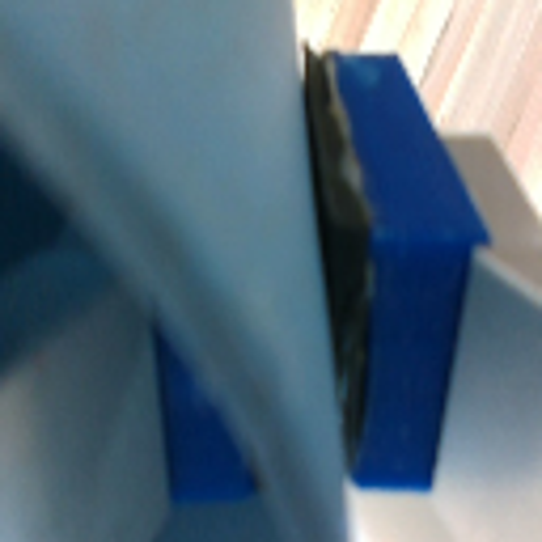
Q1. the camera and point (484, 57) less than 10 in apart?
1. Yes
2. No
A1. 2. No

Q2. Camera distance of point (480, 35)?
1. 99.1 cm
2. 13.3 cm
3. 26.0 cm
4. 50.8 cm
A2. 4. 50.8 cm

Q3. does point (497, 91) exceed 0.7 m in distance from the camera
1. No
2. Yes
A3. 1. No

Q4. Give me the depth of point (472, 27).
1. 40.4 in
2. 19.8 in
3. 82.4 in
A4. 2. 19.8 in

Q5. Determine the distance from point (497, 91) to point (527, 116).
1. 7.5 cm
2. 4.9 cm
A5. 2. 4.9 cm

